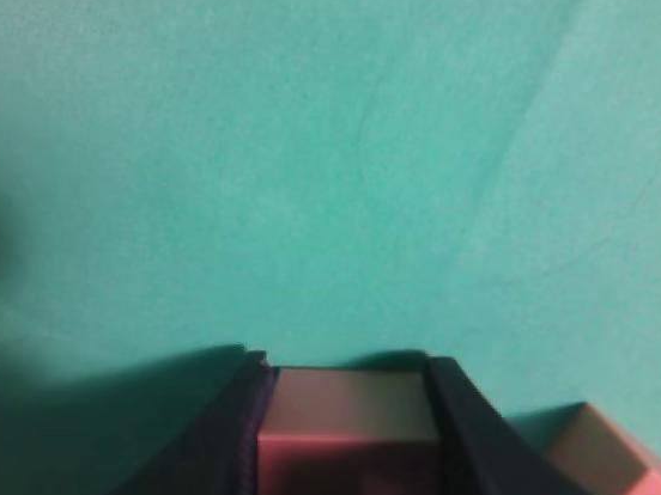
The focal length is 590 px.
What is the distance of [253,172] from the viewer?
0.421ft

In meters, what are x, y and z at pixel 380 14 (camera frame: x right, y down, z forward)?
(0.010, -0.049, 0.122)

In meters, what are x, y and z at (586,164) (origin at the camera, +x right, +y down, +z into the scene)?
(0.053, -0.017, 0.120)

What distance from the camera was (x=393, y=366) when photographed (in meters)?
0.130

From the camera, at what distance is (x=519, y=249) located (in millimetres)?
124

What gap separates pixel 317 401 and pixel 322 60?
0.229 feet

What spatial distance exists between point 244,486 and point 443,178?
0.070 m

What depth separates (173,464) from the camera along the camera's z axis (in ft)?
0.263

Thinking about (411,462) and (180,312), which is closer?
(411,462)

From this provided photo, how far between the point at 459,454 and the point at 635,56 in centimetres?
8.6

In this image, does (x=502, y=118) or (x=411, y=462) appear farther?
(x=502, y=118)

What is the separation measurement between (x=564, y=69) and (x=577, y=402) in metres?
0.071

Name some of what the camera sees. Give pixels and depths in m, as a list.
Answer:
- cube (345, 438): 0.097 m

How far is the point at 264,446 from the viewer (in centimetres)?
9.8

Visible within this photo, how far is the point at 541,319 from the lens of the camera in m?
0.126

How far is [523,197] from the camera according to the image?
0.403 ft

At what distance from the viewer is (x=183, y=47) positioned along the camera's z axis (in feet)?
0.418

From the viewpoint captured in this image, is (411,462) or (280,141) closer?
(411,462)
